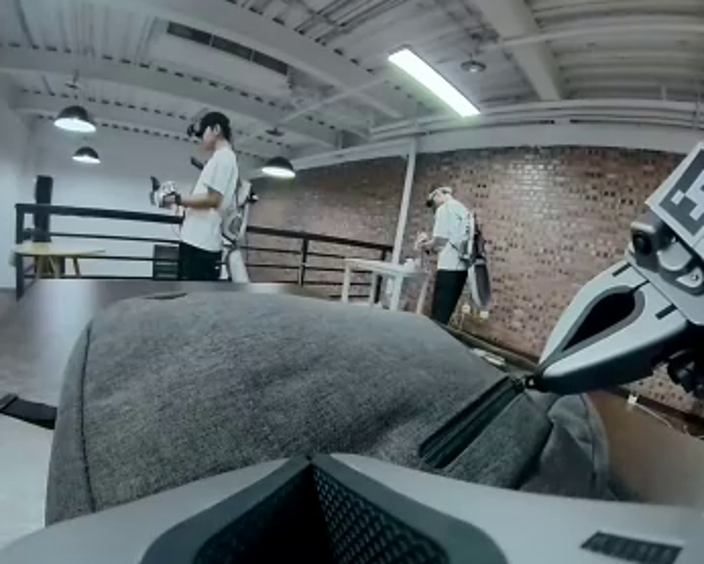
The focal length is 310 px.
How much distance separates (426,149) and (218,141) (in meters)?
3.532

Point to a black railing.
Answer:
[104, 222]

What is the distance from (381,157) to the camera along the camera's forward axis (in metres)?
5.057

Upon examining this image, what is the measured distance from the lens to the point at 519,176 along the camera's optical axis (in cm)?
356.8

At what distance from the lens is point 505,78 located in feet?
10.163

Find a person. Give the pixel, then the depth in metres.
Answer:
(210,204), 1.663 metres

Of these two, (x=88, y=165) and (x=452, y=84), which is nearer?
(x=452, y=84)

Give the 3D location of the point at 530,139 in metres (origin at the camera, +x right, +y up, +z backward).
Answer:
(2.239, 1.763, -3.441)

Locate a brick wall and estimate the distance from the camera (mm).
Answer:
[562,222], 3224 mm

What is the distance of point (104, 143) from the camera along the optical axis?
4.393m

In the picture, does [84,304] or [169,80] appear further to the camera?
[169,80]

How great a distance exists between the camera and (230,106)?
166.85 inches

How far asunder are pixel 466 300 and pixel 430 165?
80.67 inches

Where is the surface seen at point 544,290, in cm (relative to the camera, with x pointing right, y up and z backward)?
(225.2, -7.7, -335.0)

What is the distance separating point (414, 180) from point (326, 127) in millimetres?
1992

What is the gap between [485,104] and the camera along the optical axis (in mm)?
3837

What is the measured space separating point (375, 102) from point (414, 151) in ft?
3.507

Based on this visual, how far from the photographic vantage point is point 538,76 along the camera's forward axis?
7.890 feet

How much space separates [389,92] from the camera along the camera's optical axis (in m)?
3.794
